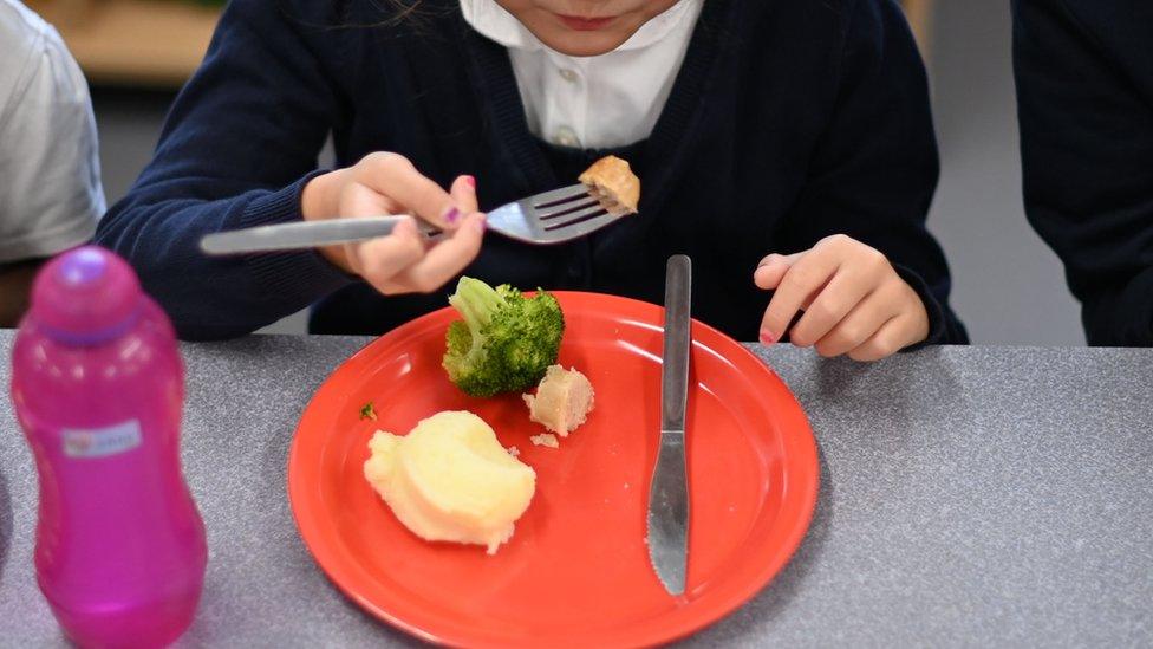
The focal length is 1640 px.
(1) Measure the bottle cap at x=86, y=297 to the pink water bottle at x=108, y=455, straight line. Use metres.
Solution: approximately 0.067 m
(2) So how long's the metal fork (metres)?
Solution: approximately 0.205 m
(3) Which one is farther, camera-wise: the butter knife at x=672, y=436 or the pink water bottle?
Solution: the butter knife
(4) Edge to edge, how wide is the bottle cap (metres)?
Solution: approximately 0.039 m
